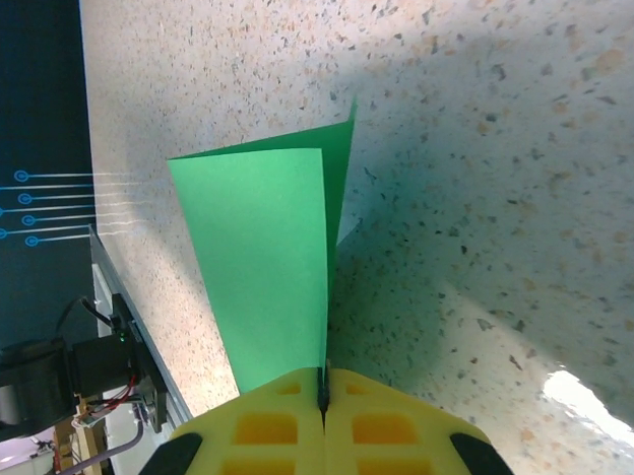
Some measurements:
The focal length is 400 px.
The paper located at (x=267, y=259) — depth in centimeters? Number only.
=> 11.2
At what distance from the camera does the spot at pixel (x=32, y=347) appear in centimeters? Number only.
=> 39.8
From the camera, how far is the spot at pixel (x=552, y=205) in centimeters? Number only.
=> 9.0
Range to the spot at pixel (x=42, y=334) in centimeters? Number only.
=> 72.6
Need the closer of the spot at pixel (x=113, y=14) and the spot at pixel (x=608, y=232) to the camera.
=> spot at pixel (x=608, y=232)
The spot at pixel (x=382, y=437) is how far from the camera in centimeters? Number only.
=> 7.1
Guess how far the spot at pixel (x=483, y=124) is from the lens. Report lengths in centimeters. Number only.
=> 10.2
